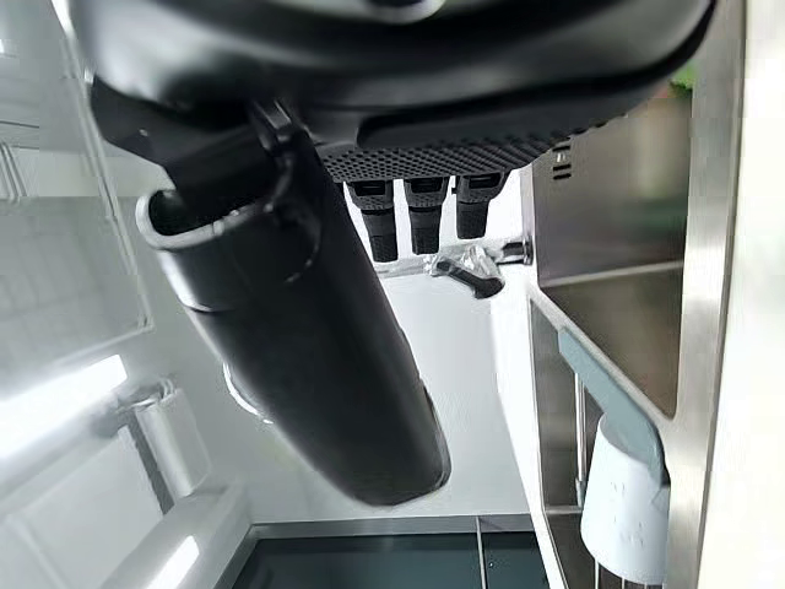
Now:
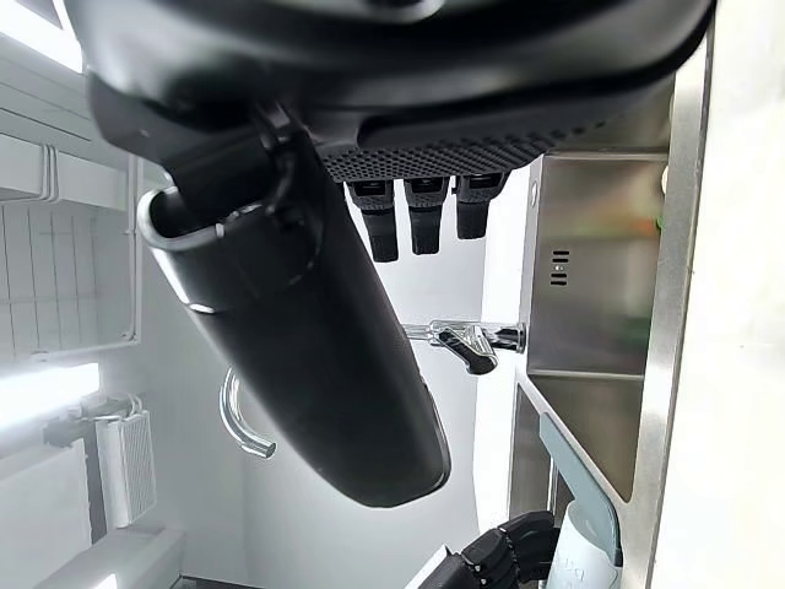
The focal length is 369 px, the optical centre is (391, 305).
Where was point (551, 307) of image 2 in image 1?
[557, 208]
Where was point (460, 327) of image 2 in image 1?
[460, 250]
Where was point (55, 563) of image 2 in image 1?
[133, 538]
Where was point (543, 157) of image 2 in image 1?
hidden
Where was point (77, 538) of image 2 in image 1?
[148, 512]
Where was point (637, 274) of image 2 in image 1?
[653, 148]
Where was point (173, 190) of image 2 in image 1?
on the gripper
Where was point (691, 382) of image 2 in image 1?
out of view
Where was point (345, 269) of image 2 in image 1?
on the gripper
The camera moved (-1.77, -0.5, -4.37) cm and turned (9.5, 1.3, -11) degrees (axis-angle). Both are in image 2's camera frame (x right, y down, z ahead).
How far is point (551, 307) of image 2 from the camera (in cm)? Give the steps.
In image 1: (557, 208)
Lens distortion: small
With the camera's turn undone = (557, 208) rotated by (-9.5, -1.3, 11) degrees = (553, 303)
Shift in y = 303 - 307 = -4 px, too small to triangulate
Depth ~ 46.8 cm
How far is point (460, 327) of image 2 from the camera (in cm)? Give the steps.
In image 1: (460, 250)
Lens distortion: small
With the camera's turn undone = (460, 250) rotated by (-9.5, -1.3, 11) degrees = (454, 324)
Shift in x = 454 - 460 = -6 px, too small to triangulate
Depth ~ 51.6 cm
